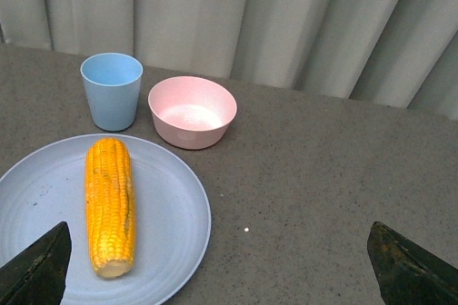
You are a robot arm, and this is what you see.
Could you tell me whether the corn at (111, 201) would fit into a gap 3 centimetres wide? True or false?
False.
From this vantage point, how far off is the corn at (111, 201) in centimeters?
In this image, the depth of the corn at (111, 201) is roughly 34.7 centimetres.
